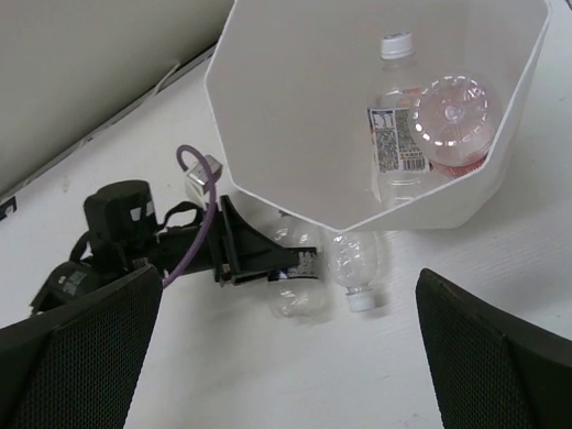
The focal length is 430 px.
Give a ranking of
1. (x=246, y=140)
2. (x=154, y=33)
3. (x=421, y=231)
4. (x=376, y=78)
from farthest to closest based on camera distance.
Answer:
(x=154, y=33) → (x=421, y=231) → (x=376, y=78) → (x=246, y=140)

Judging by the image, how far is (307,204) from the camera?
310mm

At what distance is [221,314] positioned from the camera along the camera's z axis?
2.072ft

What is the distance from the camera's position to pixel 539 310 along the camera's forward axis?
1.439ft

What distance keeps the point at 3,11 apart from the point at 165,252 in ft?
1.259

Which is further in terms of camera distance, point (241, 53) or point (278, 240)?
point (278, 240)

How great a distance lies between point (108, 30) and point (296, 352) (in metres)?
0.535

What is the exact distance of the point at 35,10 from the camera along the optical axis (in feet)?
1.912

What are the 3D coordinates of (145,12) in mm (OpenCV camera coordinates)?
(-202, -292, 637)

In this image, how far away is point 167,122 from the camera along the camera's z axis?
2.423ft

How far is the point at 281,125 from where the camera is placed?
362 millimetres

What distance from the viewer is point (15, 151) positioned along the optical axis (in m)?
0.839

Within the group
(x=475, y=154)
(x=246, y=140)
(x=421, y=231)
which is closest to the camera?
(x=475, y=154)

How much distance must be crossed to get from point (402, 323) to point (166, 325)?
0.372 meters

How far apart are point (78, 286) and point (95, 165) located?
0.433 m

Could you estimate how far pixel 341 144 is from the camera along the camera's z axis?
0.445 meters

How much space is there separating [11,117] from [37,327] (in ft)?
2.623

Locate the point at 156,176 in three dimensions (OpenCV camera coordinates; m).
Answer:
(-0.216, -0.063, 0.733)

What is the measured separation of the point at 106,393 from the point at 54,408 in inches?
0.92

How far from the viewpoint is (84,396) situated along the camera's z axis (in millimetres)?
100

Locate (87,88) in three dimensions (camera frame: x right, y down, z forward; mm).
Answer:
(-333, -212, 742)

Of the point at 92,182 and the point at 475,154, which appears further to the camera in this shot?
the point at 92,182

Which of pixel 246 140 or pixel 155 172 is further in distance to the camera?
pixel 155 172
